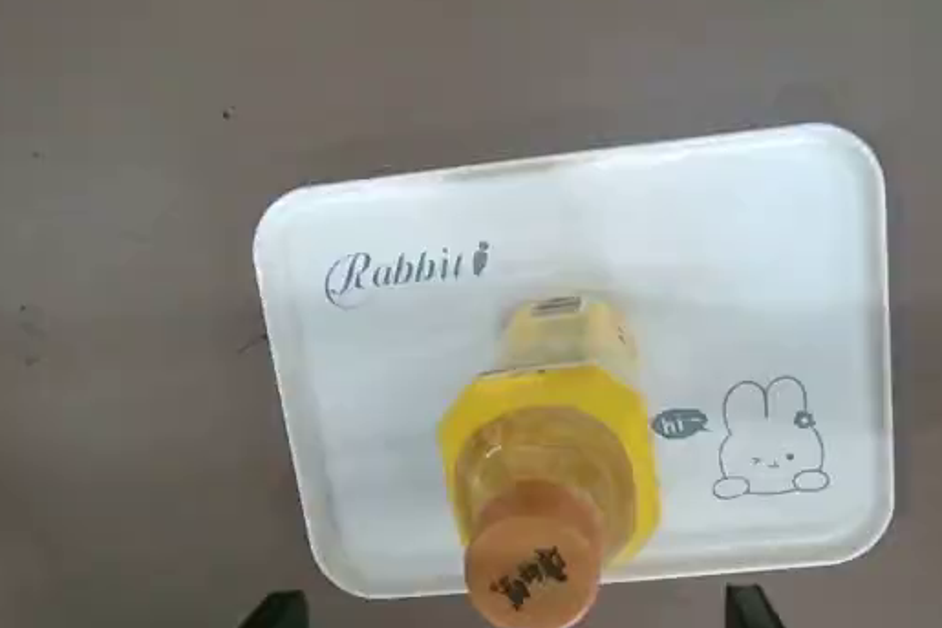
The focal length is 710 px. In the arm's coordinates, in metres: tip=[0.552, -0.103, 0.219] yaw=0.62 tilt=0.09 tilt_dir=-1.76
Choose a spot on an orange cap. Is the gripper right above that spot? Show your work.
Orange cap: at (533, 581)
Going straight down, the gripper lands at: (523, 591)
Gap right in the image ~ 0.003 m
Gap up in the image ~ 0.006 m
Image right, in the arm's axes = (cos(yaw), sin(yaw)) = (cos(0.62), sin(0.62)) = (0.814, 0.581)
Image up, in the arm's axes = (-sin(yaw), cos(yaw)) = (-0.581, 0.814)
Move = gap right * image right + gap up * image up = 0.003 * (0.814, 0.581) + 0.006 * (-0.581, 0.814) = (-0.001, 0.007) m
Target = tip + move = (0.552, -0.103) + (-0.001, 0.007) = (0.551, -0.096) m
Distance to move = sqrt((-0.001)**2 + 0.007**2) = 0.007 m
Lined up (within 0.02 m)? 0.007 < 0.02, so yes
